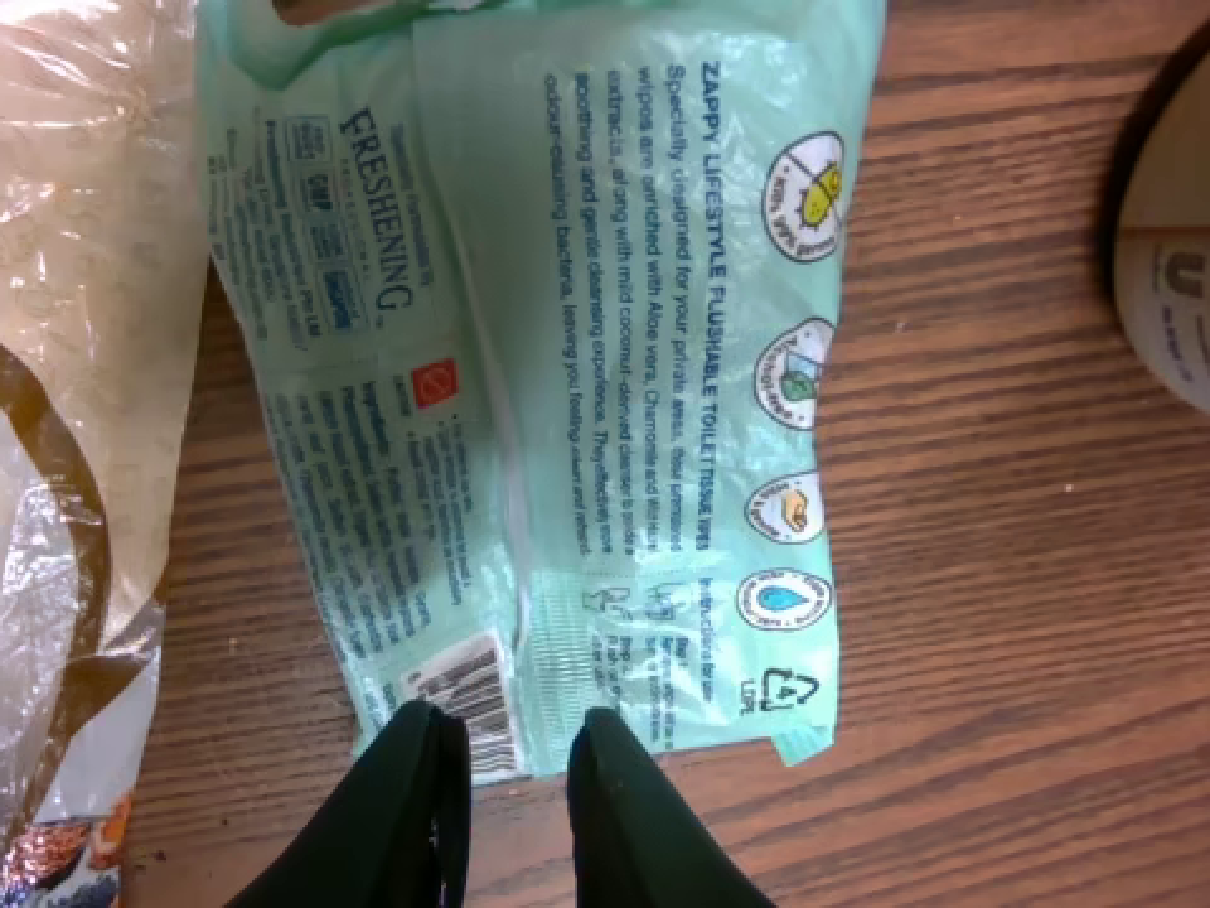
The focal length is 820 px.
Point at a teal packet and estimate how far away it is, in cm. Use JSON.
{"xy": [528, 180], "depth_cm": 8.0}
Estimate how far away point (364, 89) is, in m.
0.078
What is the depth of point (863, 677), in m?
0.150
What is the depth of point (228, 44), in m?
0.082
